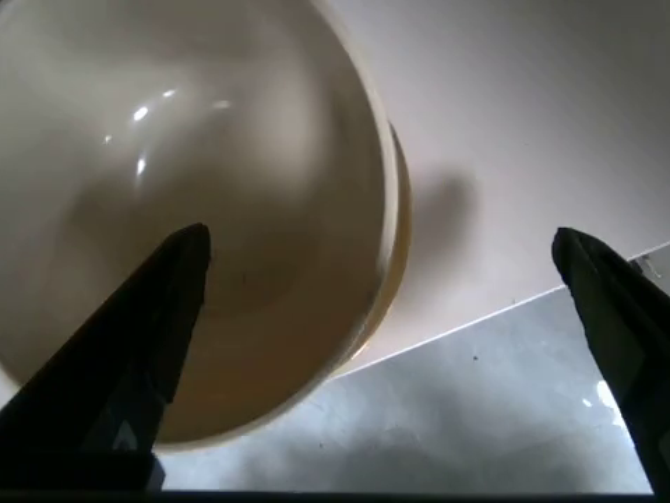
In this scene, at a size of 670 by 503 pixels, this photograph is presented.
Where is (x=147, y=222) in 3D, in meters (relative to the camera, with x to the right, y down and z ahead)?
(-0.073, -0.011, 0.182)

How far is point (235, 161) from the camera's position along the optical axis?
0.179 m

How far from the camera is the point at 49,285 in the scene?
0.170 meters

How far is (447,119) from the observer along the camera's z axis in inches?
7.19

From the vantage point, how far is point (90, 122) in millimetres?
167

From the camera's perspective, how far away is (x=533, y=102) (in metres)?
0.173

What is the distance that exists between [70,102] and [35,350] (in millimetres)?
86

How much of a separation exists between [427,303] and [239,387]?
0.081 metres

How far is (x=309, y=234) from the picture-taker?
0.169 metres

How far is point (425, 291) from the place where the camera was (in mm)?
188

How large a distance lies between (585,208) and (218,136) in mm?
142

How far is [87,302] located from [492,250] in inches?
6.15

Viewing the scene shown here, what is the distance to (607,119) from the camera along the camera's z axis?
166 millimetres

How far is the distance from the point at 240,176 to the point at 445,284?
0.092m

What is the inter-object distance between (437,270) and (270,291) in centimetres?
6.8

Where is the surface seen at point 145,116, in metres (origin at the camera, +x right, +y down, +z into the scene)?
(-0.070, -0.050, 0.173)

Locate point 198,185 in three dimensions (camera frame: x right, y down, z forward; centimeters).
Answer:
(-5.3, -2.6, 18.0)

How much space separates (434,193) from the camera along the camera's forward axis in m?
0.185
